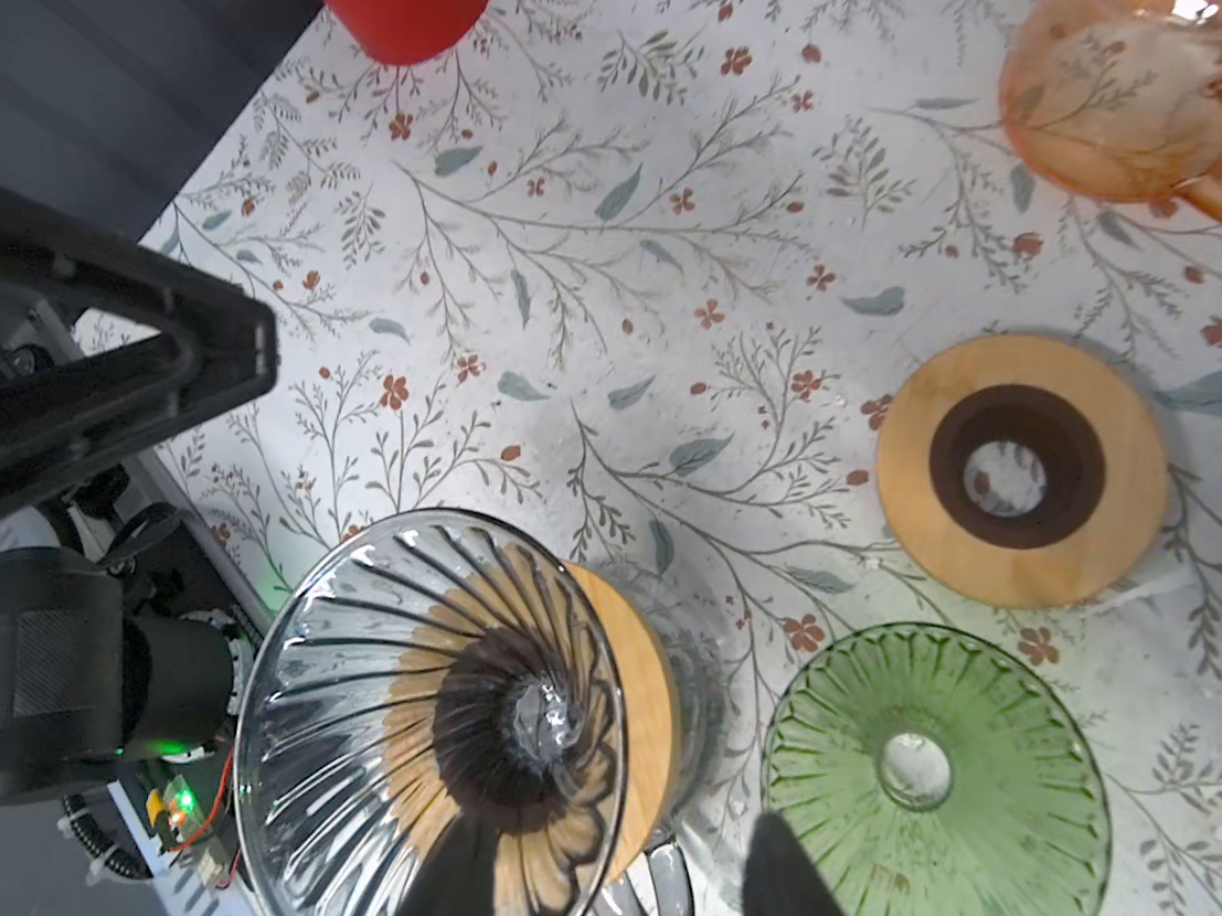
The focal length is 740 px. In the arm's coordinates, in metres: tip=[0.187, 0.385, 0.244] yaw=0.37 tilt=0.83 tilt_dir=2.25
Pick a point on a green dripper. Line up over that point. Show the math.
Green dripper: at (935, 808)
Going straight down, the gripper lands at: (767, 754)
Offset right in the image ≈ 0.053 m
Offset up in the image ≈ -0.022 m
Image right, in the arm's axes = (cos(yaw), sin(yaw)) = (cos(0.37), sin(0.37)) = (0.932, 0.362)
Image up, in the arm's axes = (-sin(yaw), cos(yaw)) = (-0.362, 0.932)
Move = offset right * image right + offset up * image up = 0.053 * (0.932, 0.362) + (-0.022) * (-0.362, 0.932) = (0.057, -0.001) m
Target = tip + move = (0.187, 0.385) + (0.057, -0.001) = (0.244, 0.384) m
Length of the move = sqrt(0.057^2 + (-0.001)^2) = 0.057 m
Lined up before the move (within 0.02 m)? 0.057 >= 0.02, so no
